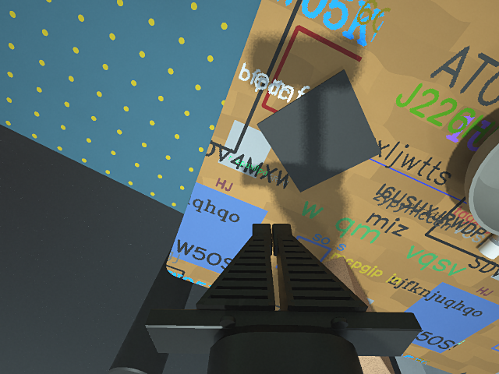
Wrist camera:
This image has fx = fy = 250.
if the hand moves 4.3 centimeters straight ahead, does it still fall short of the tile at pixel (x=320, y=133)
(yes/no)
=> Yes
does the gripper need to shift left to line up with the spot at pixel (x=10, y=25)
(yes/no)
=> Yes
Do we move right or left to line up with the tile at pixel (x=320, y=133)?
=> Right
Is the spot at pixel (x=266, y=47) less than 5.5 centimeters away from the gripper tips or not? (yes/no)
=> No
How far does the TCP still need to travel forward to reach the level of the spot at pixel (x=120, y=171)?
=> 11.7 centimeters
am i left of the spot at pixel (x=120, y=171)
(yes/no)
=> No
